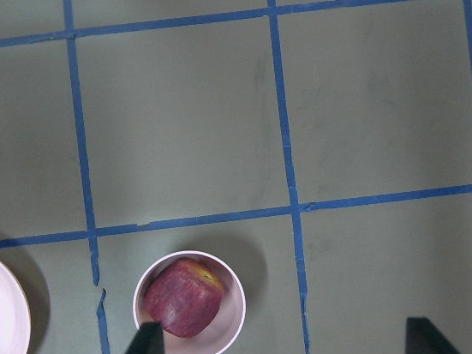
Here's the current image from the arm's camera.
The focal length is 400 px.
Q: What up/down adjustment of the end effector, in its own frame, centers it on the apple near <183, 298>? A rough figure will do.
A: Down: 8 cm.
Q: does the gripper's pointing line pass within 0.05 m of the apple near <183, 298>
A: No.
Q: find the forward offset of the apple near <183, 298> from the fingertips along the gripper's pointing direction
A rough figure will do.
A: 24 cm.
